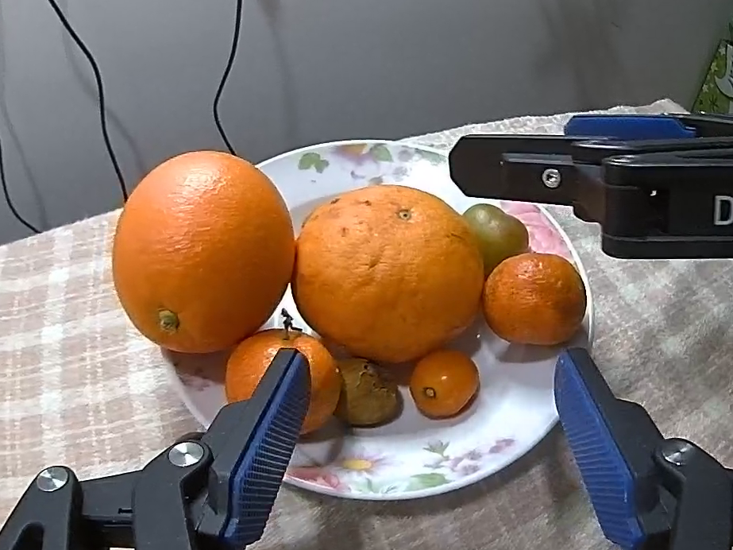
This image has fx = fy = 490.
If the photo were rotated 360 degrees, which side would the tangerine near (533, 288) end up on, left or right?

right

Is a leftward sweep from the image centre the one that risks meeting the tangerine near (533, 288)?

no

